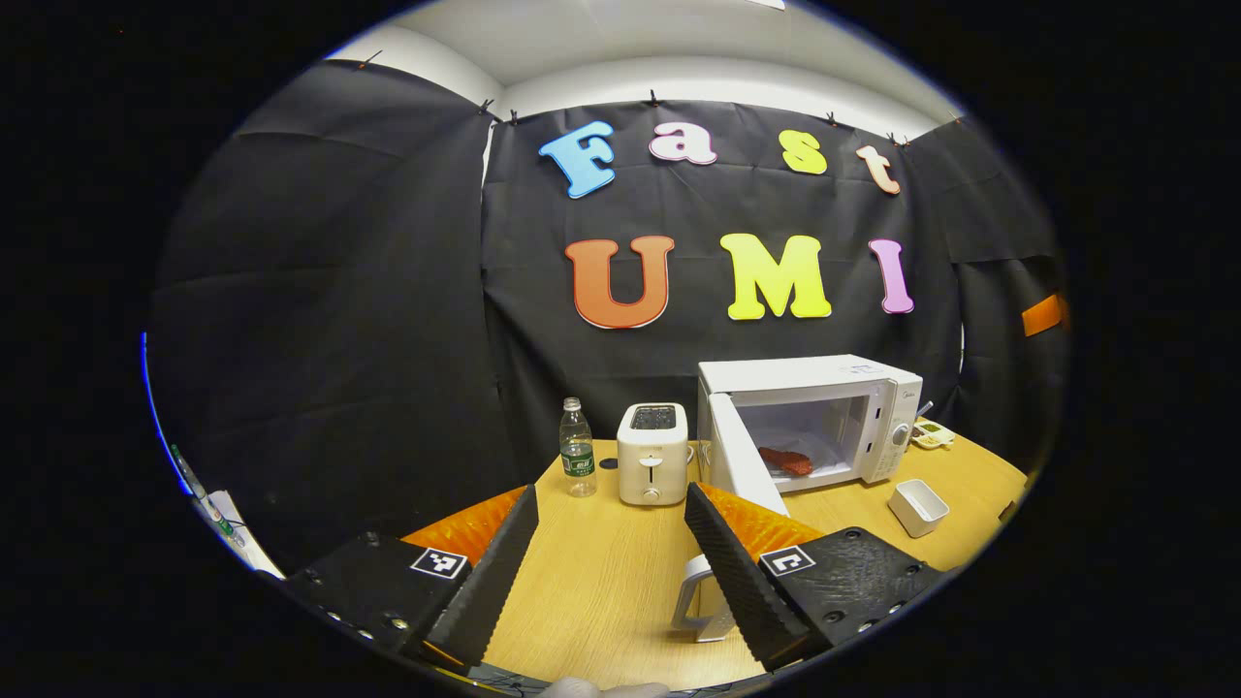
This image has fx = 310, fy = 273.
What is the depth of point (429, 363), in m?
0.649
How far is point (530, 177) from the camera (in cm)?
81.4
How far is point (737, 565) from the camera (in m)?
0.073
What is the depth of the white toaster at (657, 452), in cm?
49.5
